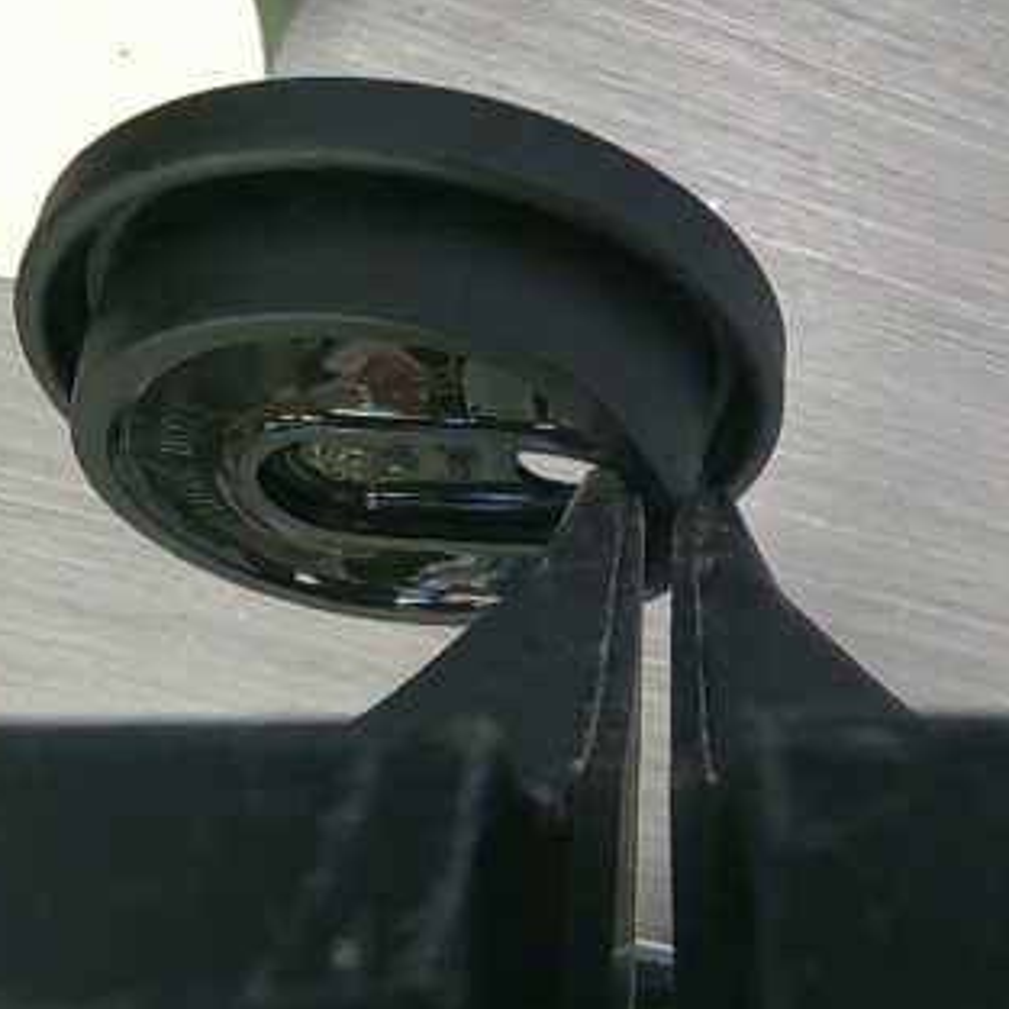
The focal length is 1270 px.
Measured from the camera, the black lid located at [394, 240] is 12.0 centimeters away.
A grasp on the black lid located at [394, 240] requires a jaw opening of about 8.2 centimeters.
